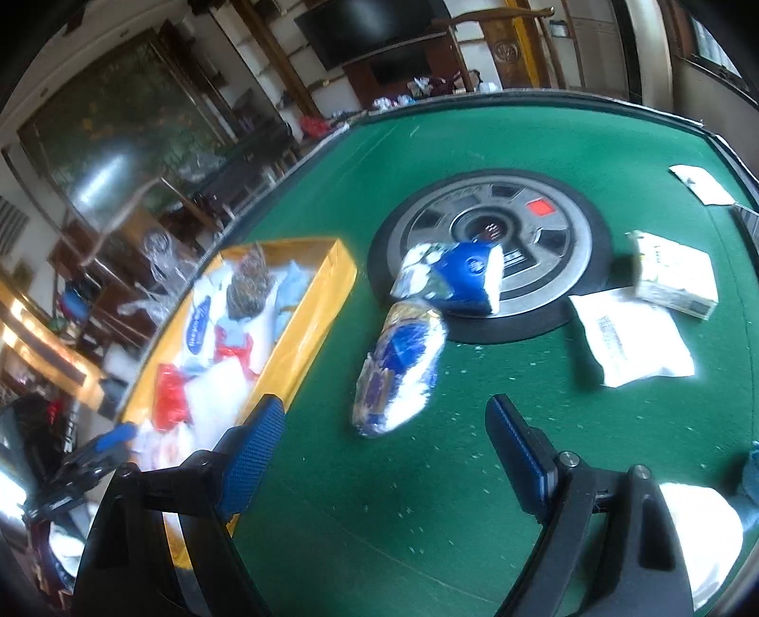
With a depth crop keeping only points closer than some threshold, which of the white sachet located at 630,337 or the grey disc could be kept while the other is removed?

the white sachet

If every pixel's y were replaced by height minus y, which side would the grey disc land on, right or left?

right

